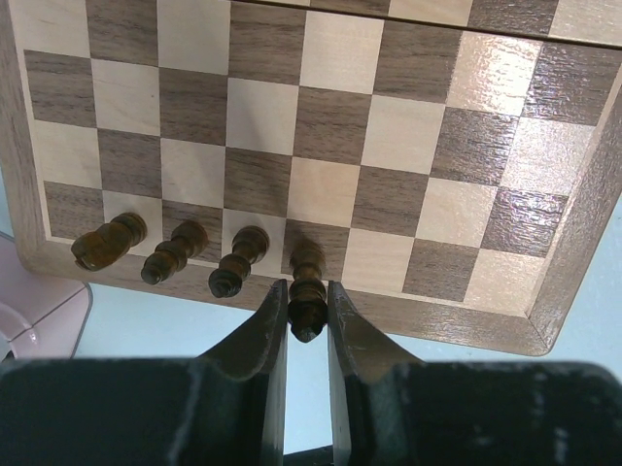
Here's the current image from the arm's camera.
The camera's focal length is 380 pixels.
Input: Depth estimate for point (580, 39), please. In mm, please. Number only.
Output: 142
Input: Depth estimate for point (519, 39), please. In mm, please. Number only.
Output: 144
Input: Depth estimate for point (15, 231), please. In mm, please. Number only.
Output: 198
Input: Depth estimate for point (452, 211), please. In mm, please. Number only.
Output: 170
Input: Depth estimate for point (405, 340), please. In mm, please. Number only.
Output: 224
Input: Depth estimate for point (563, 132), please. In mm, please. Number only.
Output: 154
